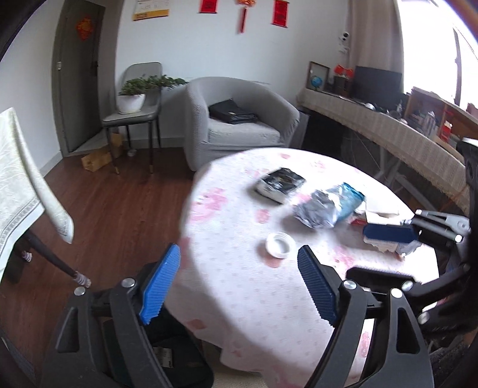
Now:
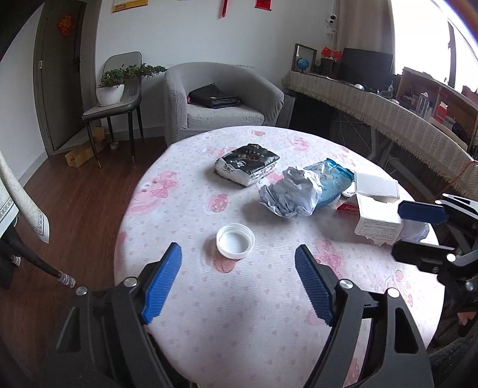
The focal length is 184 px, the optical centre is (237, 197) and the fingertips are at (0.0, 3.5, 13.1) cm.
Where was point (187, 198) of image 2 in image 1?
[237, 211]
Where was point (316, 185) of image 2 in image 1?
[337, 205]
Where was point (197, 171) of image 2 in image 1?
[241, 189]
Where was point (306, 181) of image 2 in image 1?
[330, 202]
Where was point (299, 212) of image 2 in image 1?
[324, 225]
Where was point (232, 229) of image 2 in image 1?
[277, 236]
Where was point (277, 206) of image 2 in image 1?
[309, 220]
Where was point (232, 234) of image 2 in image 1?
[277, 240]
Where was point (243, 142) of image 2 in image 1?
[274, 165]
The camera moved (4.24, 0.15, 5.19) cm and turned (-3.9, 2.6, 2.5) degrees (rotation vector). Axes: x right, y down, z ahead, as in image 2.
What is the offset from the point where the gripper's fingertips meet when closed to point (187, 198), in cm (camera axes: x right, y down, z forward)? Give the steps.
Match in image 1: (237, 211)
Lens distortion: small
With the camera's turn undone = (237, 211) rotated by (3.9, -2.6, -2.5) degrees = (229, 199)
Parallax in x = 229 - 187 = 42 px
Pixels from centre = 229 - 237 = -8 px
Depth = (focal length × move right - pixels from centre × move ahead) / parallax = (184 × 4.24 - (-8) × 5.19) / 42 = (780.16 - (-41.52)) / 42 = 821.68 / 42 = 19.6 cm
Right of the camera ≈ -5.5 cm
Down from the camera ≈ 0.1 cm
Offset = (right, down, depth) - fingertips = (-5.5, 0.1, 19.6) - (0.0, 3.5, 13.1) = (-5.5, -3.4, 6.5) cm
Between the fingers? no
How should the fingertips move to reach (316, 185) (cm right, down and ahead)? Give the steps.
Match in image 1: (337, 205)
Lens distortion: too large to triangulate
Estimated depth ≈ 16.2 cm
Right of the camera ≈ 7.4 cm
Down from the camera ≈ -1.1 cm
Offset = (right, down, depth) - fingertips = (7.4, -1.1, 16.2) - (0.0, 3.5, 13.1) = (7.4, -4.6, 3.1) cm
Between the fingers? no
